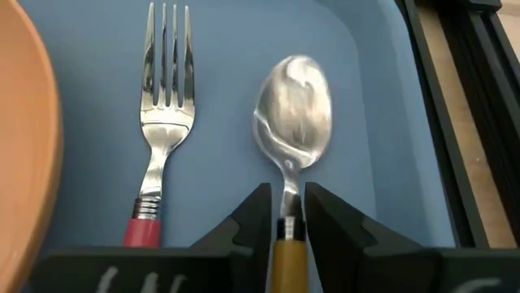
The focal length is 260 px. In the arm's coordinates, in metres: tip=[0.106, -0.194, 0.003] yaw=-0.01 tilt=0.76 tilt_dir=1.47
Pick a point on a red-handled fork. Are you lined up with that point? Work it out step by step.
Red-handled fork: pixel (162, 122)
Spot straight below the gripper: (285, 191)
Error right in the image ~ -0.055 m
Error up in the image ~ 0.030 m
Image right, in the arm's axes = (cos(yaw), sin(yaw)) = (cos(-0.01), sin(-0.01)) = (1.000, -0.010)
Image up, in the arm's axes = (-sin(yaw), cos(yaw)) = (0.010, 1.000)
Move = error right * image right + error up * image up = -0.055 * (1.000, -0.010) + 0.030 * (0.010, 1.000) = (-0.055, 0.031) m
Goal = tip + move = (0.106, -0.194) + (-0.055, 0.031) = (0.051, -0.163) m
Distance to move = sqrt((-0.055)**2 + 0.031**2) = 0.063 m
Lined up (within 0.02 m)? 0.063 >= 0.02, so no
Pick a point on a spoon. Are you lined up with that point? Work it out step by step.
Spoon: pixel (294, 114)
Spot straight below the gripper: (285, 191)
Error right in the image ~ 0.003 m
Error up in the image ~ 0.032 m
Image right, in the arm's axes = (cos(yaw), sin(yaw)) = (cos(-0.01), sin(-0.01)) = (1.000, -0.010)
Image up, in the arm's axes = (-sin(yaw), cos(yaw)) = (0.010, 1.000)
Move = error right * image right + error up * image up = 0.003 * (1.000, -0.010) + 0.032 * (0.010, 1.000) = (0.003, 0.032) m
Goal = tip + move = (0.106, -0.194) + (0.003, 0.032) = (0.109, -0.162) m
Distance to move = sqrt(0.003**2 + 0.032**2) = 0.032 m
Lined up (within 0.02 m)? 0.032 >= 0.02, so no
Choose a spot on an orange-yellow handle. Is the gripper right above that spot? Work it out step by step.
Orange-yellow handle: pixel (290, 264)
Spot straight below the gripper: (285, 191)
Error right in the image ~ -0.001 m
Error up in the image ~ -0.027 m
Image right, in the arm's axes = (cos(yaw), sin(yaw)) = (cos(-0.01), sin(-0.01)) = (1.000, -0.010)
Image up, in the arm's axes = (-sin(yaw), cos(yaw)) = (0.010, 1.000)
Move = error right * image right + error up * image up = -0.001 * (1.000, -0.010) + (-0.027) * (0.010, 1.000) = (-0.001, -0.027) m
Goal = tip + move = (0.106, -0.194) + (-0.001, -0.027) = (0.105, -0.221) m
Distance to move = sqrt((-0.001)**2 + (-0.027)**2) = 0.027 m
Lined up (within 0.02 m)? 0.027 >= 0.02, so no
